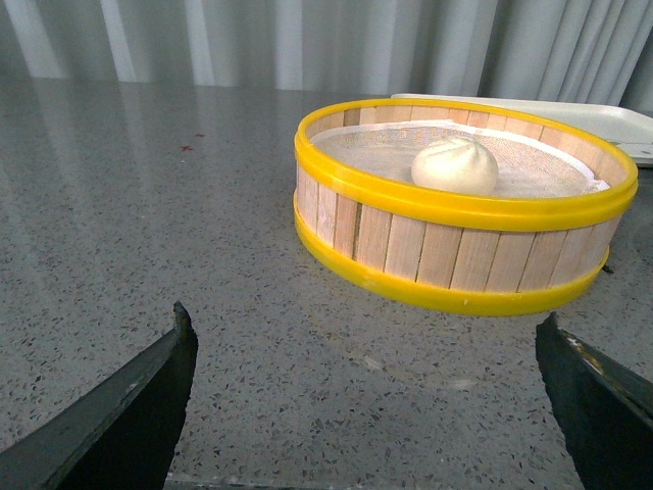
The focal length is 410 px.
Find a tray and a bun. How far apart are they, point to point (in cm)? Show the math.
Tray: at (612, 121), depth: about 63.4 cm
Bun: at (456, 166), depth: about 26.3 cm
Gap across the image: about 39.5 cm
Depth gap = 63.4 - 26.3 = 37.1 cm
Straight-line distance = sqrt(gap across the image^2 + depth gap^2) = sqrt(39.5^2 + 37.1^2) = 54.2 cm
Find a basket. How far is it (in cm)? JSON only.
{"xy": [449, 256], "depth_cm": 20.3}
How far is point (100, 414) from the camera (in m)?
0.067
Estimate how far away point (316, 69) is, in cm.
72.5
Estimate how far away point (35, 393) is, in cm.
16.4
